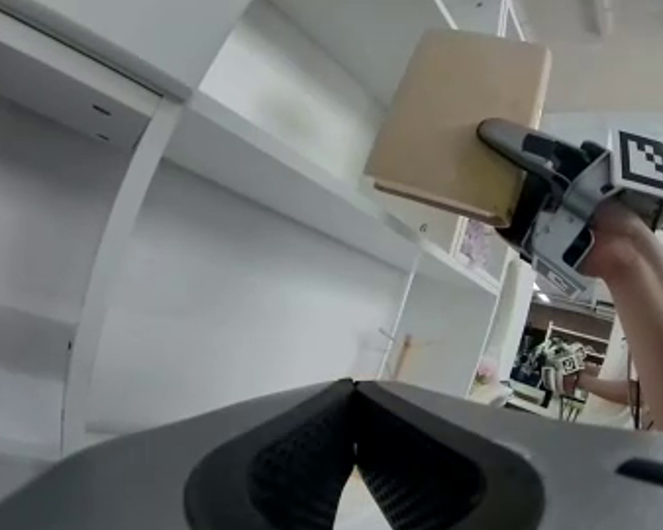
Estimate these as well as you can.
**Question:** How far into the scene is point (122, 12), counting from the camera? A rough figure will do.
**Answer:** Somewhere near 11 centimeters.

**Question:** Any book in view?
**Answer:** Yes

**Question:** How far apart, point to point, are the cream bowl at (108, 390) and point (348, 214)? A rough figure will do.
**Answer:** I don't see a cream bowl.

